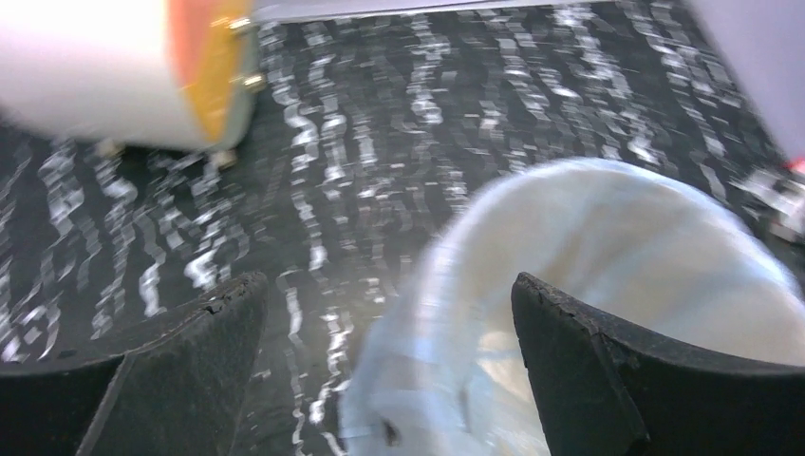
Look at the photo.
> In the direction the gripper is pointing, how far off is the trash bag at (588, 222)?
about 11.1 cm
> Which direction, left or right, aligns the end effector with the trash bag?
right
